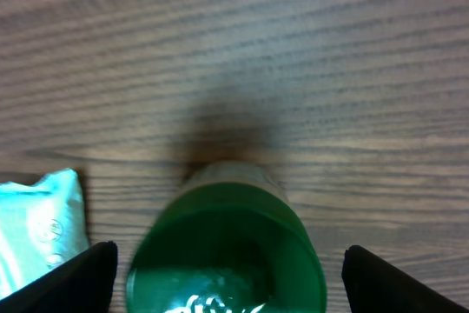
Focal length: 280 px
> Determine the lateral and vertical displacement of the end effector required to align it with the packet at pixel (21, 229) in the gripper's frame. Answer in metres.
Move the gripper 0.114 metres left and 0.027 metres down.
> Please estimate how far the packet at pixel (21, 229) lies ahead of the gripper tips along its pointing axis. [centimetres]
About 4.8 centimetres.
